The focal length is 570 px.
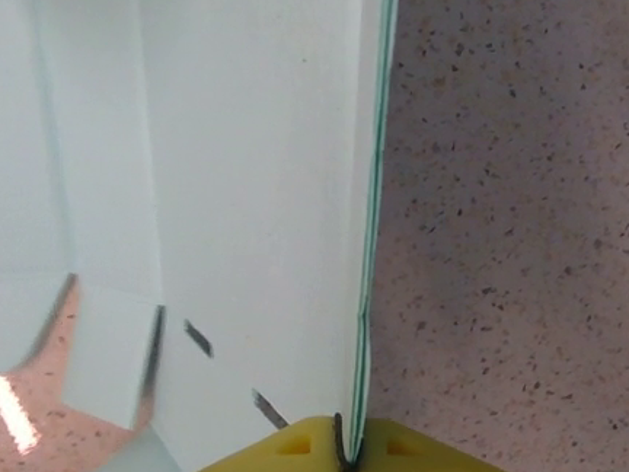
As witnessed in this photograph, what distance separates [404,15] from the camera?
220 millimetres

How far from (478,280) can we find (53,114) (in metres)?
0.174

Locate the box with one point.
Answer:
(224, 101)

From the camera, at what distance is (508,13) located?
224mm

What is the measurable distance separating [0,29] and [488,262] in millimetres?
200

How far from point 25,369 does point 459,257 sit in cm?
17.2

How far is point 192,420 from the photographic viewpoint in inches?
7.48

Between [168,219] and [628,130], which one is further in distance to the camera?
[628,130]

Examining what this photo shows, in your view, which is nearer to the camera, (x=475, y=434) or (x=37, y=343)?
(x=37, y=343)

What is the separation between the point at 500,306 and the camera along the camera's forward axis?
0.768ft

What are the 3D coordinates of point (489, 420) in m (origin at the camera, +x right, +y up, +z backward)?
(0.075, -0.078, -0.238)

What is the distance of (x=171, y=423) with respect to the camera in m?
0.205

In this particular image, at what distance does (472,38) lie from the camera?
0.223 meters

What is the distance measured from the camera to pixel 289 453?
0.078 meters

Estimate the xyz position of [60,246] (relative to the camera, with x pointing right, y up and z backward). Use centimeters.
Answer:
(-9.2, -0.4, -21.1)

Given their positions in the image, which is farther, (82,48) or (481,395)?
(481,395)

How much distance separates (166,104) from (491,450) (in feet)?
0.625

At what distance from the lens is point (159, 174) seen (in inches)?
8.06
